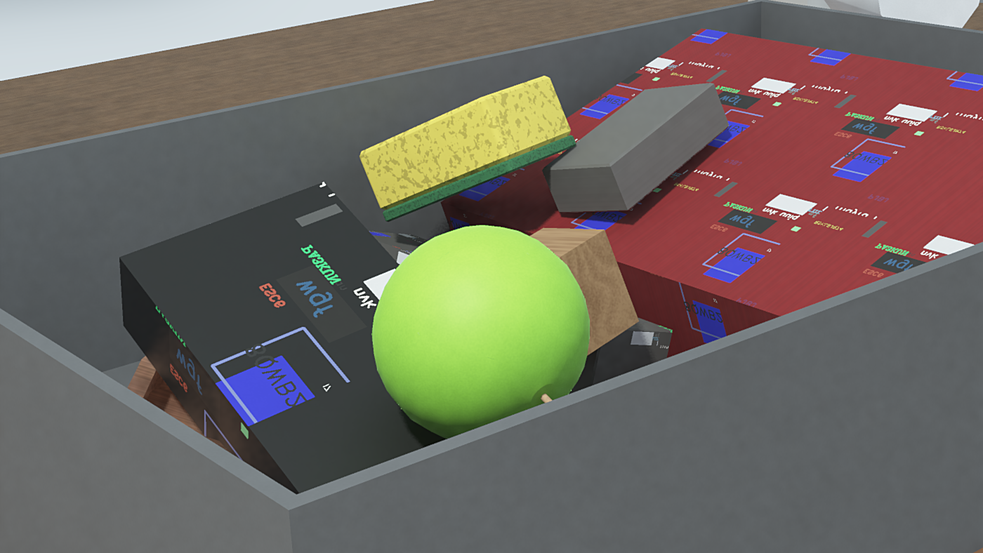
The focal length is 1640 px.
What is the distance between the camera and the sponge @ (467, 147) (inches)? 30.8
checking depth order, the spot at pixel (830, 457) or the block @ (635, 149) nearer the camera? spot at pixel (830, 457)
Guess how far the spot at pixel (652, 264) is from the lens. [inches] 29.7
What distance is the spot at pixel (570, 355) from the camera at (inches)? 21.7
Check whether the spot at pixel (346, 22) lies at a greater depth than the spot at pixel (631, 88). Yes or no? yes
What distance separates the spot at pixel (20, 285) from the camera (inches)? 30.5
Given 40 inches, is the spot at pixel (105, 238) nearer the camera than that? Yes or no? yes
I want to know how far the block @ (635, 149) is from the sponge @ (467, 147). [inches] 3.2
